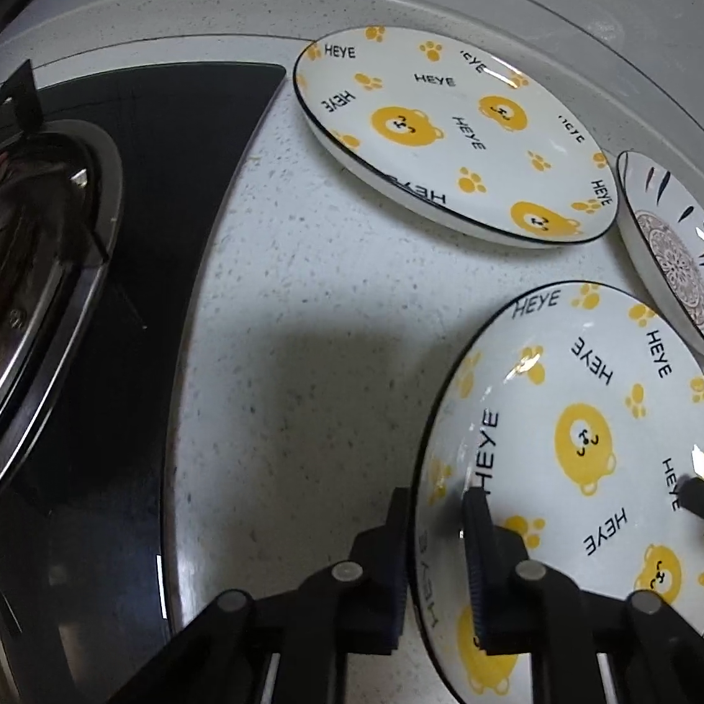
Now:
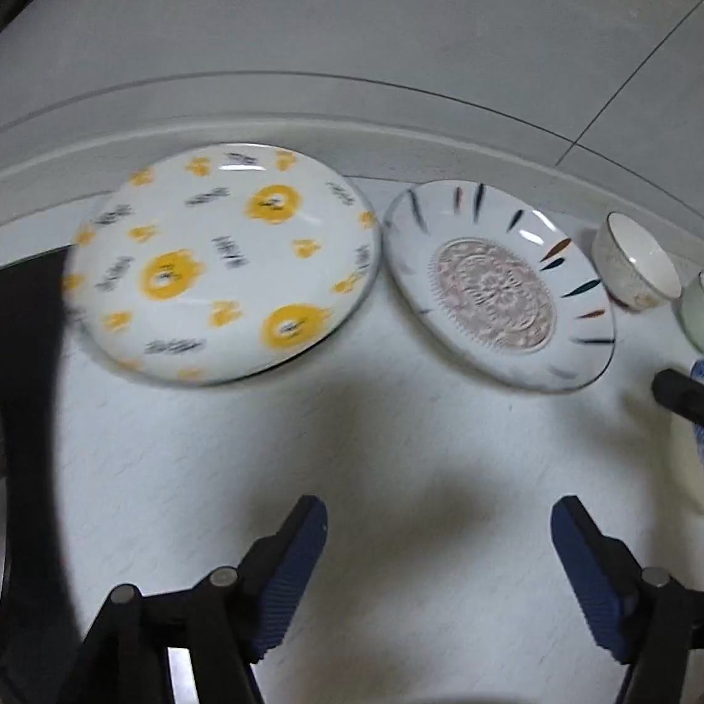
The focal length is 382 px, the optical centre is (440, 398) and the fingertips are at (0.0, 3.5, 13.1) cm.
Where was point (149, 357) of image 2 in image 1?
[390, 186]
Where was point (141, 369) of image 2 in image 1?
[381, 191]
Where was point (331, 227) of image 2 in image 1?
[563, 154]
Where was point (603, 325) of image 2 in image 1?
out of view
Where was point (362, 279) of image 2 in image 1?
[605, 207]
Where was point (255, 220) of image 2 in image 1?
[488, 118]
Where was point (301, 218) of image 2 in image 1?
[532, 135]
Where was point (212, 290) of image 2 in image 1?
[453, 157]
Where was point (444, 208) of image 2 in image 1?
[639, 179]
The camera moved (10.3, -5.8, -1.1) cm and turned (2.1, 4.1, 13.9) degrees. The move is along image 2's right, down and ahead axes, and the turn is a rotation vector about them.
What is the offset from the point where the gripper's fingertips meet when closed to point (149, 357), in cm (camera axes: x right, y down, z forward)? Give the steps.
Same point in image 1: (390, 186)
Lens distortion: too large to triangulate
Depth ≈ 16.2 cm
Right of the camera ≈ -15.7 cm
Down from the camera ≈ -2.2 cm
From the fingertips = (right, down, depth) - fingertips = (-15.7, -2.2, 16.2) - (0.0, 3.5, 13.1) = (-15.7, -5.7, 3.1) cm
Between the fingers? no
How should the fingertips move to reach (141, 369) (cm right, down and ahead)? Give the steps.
Same point in image 1: (381, 191)
Lens distortion: too large to triangulate
Depth ≈ 15.5 cm
Right of the camera ≈ -15.7 cm
Down from the camera ≈ -1.6 cm
From the fingertips = (right, down, depth) - fingertips = (-15.7, -1.6, 15.5) - (0.0, 3.5, 13.1) = (-15.7, -5.1, 2.4) cm
Between the fingers? no
